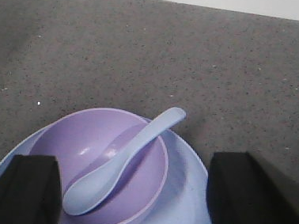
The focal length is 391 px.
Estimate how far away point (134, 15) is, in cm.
64.2
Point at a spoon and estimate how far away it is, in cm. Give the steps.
Pixel: (121, 161)
Opposite edges: (64, 211), (186, 114)
Apparent span = √((186 − 64)² + (211 − 114)²) = 156 px
Physical span ≈ 15.1 cm
Distance = focal length × physical span / apparent span = 391 × 15.1 / 156 = 37.8 cm
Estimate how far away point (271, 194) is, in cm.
9.1
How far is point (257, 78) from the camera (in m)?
0.52
